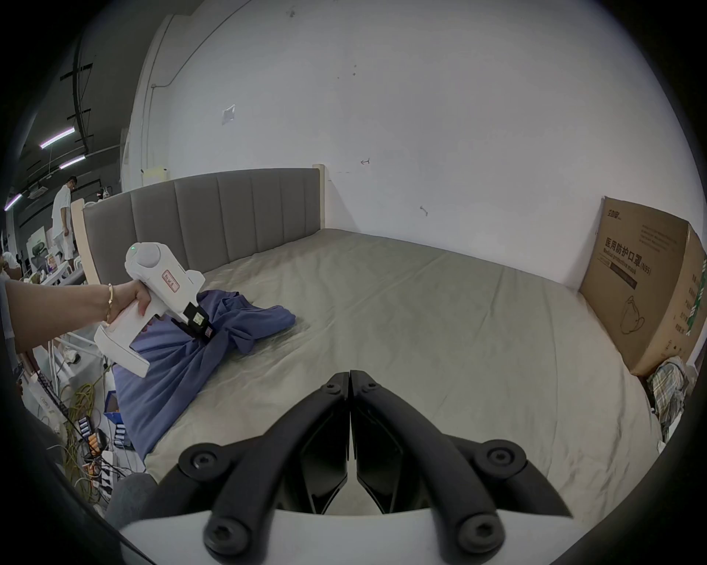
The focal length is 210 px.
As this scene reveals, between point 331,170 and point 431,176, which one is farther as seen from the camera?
point 331,170

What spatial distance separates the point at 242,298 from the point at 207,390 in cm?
25.5

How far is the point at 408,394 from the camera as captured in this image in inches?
11.35

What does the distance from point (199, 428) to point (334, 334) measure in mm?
299

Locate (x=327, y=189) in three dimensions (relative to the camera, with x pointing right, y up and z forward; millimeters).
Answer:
(-155, 550, 1141)

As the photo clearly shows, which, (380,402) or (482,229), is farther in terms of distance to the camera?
(482,229)

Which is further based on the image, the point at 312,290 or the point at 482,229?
the point at 482,229

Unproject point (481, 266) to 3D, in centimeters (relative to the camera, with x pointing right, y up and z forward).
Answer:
(53.6, 7.2, 77.7)

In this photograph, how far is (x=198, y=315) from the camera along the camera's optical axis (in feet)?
0.974

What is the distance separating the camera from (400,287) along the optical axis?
0.586m

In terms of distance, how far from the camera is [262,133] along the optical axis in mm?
1183

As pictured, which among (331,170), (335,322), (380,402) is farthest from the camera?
(331,170)

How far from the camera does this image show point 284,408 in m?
0.259

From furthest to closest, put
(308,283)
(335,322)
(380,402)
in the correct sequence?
(308,283), (335,322), (380,402)

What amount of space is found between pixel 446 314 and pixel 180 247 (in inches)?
32.37

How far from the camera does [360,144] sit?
0.939 m

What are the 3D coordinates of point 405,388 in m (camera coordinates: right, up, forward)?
(0.082, -0.166, 0.298)

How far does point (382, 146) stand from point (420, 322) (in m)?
0.887

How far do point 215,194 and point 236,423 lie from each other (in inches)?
28.04

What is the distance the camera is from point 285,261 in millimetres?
729

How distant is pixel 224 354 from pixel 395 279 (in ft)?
1.646

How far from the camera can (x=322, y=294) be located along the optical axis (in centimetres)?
54.2

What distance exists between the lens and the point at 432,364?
34.1 cm
